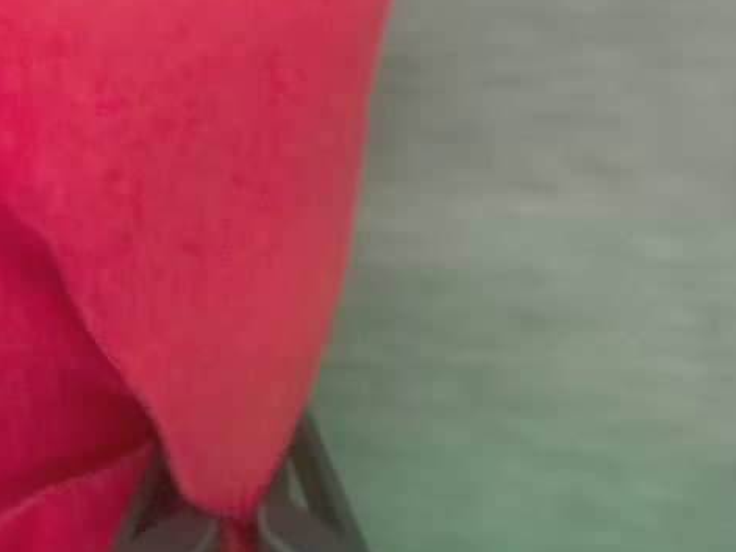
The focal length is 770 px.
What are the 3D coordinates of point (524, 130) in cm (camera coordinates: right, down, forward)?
(2.2, -2.1, 11.8)

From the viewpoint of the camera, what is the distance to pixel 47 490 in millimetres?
96

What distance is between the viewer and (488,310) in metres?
0.114

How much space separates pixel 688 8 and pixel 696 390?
5.5 centimetres

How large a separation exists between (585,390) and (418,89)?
0.161 ft

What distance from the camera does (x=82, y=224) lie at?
92mm

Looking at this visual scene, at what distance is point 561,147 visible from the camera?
11.8 centimetres

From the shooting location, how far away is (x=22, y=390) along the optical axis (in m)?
0.095

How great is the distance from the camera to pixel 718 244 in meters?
0.117

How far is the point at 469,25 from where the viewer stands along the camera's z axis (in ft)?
0.394

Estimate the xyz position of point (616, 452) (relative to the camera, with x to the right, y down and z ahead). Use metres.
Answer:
(0.033, 0.024, 0.112)

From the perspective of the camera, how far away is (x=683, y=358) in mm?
114

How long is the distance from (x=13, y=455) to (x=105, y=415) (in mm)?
13

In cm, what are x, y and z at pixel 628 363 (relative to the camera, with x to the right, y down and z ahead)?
(3.5, 1.2, 11.4)

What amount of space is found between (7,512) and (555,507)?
0.242 ft

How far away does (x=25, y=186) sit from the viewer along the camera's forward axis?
9.2 centimetres

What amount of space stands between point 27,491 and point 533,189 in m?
0.082
